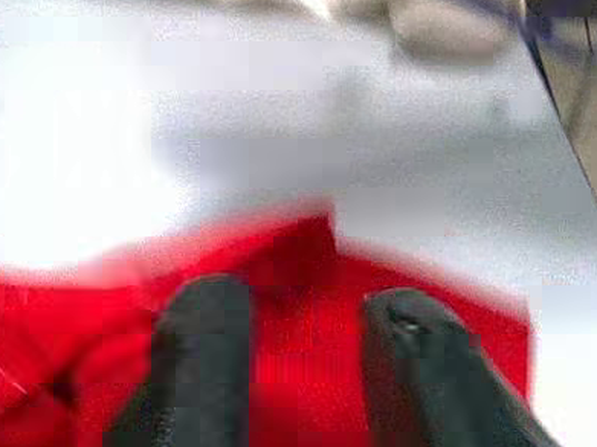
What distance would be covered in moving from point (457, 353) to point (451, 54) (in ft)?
0.948

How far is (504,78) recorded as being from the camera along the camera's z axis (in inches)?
12.70

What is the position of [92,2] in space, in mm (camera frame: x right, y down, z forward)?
(-130, -139, 394)

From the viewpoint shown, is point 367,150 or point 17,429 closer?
point 17,429

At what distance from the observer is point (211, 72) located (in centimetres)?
33.5

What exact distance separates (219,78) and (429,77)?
10.7 cm

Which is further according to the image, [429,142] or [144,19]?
[144,19]

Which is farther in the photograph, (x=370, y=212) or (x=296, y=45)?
(x=296, y=45)

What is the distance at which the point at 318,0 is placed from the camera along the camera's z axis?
1.225ft

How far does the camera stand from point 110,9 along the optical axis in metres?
0.387

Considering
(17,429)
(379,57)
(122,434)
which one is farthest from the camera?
(379,57)

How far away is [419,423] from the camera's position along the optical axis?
0.220ft

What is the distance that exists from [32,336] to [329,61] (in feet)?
0.739

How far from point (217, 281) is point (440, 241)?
0.170 meters

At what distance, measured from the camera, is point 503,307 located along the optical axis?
8.52 inches

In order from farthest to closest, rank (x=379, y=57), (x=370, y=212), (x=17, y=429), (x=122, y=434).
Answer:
(x=379, y=57), (x=370, y=212), (x=17, y=429), (x=122, y=434)

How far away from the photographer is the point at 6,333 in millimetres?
164

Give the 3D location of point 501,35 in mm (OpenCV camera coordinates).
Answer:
(104, -96, 336)

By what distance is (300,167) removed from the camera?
0.280m

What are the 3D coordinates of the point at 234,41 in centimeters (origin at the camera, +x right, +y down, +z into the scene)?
(-3.6, -10.1, 35.6)

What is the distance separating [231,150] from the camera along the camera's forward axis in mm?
290

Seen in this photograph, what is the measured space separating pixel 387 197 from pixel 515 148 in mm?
66

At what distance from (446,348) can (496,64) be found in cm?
28.3
